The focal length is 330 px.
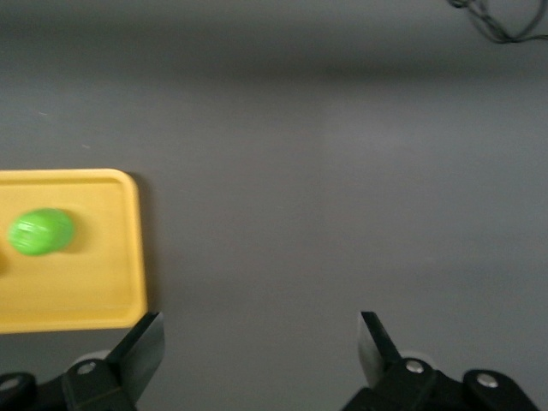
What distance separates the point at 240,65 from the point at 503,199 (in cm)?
52.6

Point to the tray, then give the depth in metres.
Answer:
[129, 248], 0.555 metres

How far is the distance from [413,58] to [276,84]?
0.235 m

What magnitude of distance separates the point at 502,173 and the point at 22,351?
912mm

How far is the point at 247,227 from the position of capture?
0.573 m

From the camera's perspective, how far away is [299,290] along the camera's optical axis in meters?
0.596

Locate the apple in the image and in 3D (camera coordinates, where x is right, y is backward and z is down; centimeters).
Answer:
(39, 232), at (-34.2, -47.5, 3.7)

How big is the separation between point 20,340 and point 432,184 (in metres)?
0.777

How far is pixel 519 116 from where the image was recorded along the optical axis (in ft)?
1.905

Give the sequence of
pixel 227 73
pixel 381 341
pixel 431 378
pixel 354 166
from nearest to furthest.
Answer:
pixel 431 378
pixel 381 341
pixel 227 73
pixel 354 166

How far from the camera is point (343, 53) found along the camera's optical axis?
545mm

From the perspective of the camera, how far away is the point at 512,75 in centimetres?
57.0

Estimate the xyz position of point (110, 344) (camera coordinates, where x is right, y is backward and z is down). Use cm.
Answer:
(-29.6, -58.9, 24.7)

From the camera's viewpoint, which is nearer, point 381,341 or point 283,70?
point 381,341

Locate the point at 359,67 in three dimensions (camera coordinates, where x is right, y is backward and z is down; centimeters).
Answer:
(13.8, -55.0, -23.3)

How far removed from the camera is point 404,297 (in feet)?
2.009

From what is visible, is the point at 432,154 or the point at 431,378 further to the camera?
the point at 432,154

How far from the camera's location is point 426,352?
2.072ft

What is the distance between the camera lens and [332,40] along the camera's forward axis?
21.33 inches
